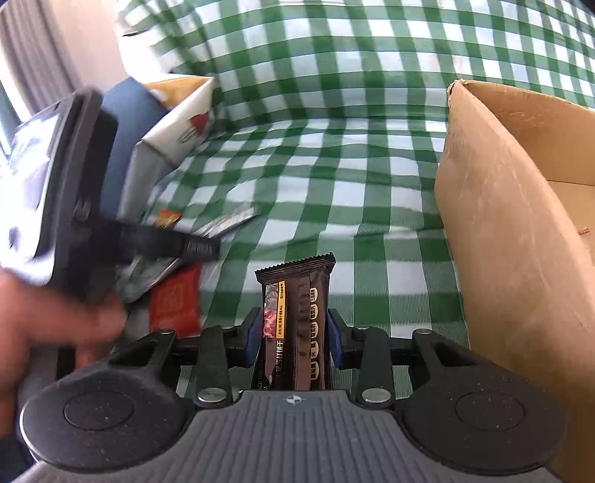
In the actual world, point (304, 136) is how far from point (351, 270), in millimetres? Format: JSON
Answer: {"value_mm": 231}
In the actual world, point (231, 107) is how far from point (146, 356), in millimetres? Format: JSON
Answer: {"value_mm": 394}
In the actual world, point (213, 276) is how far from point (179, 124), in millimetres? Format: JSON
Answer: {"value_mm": 219}
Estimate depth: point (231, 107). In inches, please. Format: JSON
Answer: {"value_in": 14.7}
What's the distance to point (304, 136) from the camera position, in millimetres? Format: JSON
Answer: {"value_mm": 366}
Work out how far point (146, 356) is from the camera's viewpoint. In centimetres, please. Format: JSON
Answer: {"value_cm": 7.5}
